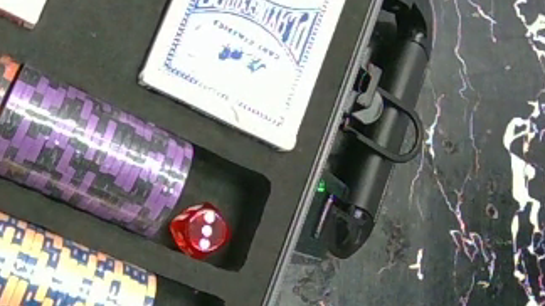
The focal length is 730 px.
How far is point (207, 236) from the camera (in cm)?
28.8
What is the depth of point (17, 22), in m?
0.254
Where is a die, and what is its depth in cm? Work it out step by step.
Position in the image: (201, 231)
Edge pixels: (175, 243), (223, 219)
Size in pixels = √((223 − 175)² + (243 − 219)²) = 54 px
Real size ≈ 2.1 cm
Depth = focal length × real size / size in pixels = 730 × 2.1 / 54 = 28.4 cm
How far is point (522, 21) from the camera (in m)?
0.411
